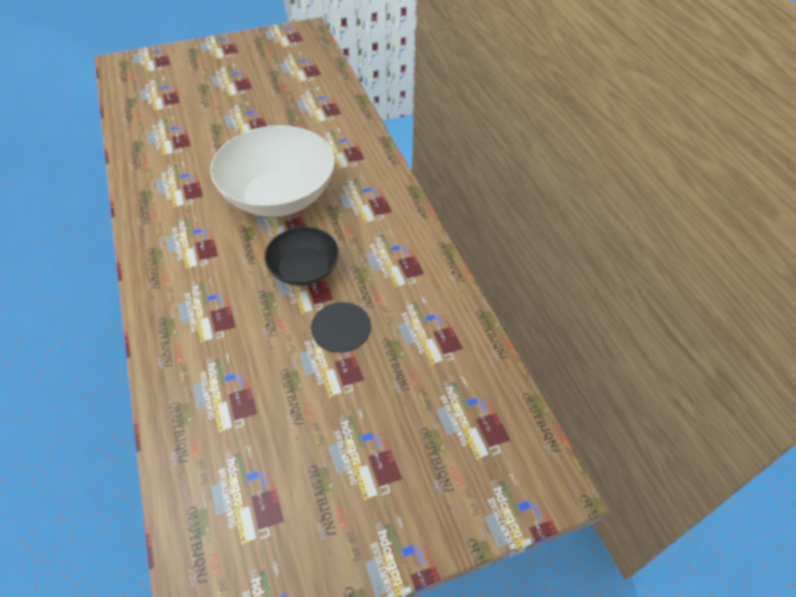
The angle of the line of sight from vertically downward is 38 deg.
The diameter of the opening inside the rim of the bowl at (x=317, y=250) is 4.5 inches.
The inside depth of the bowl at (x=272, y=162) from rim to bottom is 2.6 inches.
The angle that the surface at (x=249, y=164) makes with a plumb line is 42 deg.
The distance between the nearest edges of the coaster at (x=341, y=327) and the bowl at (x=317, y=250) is 1.6 inches.
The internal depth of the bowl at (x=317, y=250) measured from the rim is 1.1 inches.
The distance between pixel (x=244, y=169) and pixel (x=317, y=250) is 9.5 inches.
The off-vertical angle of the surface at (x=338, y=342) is 90 deg.
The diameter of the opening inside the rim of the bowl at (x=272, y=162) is 8.2 inches.
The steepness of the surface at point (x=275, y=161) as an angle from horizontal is 45 deg.
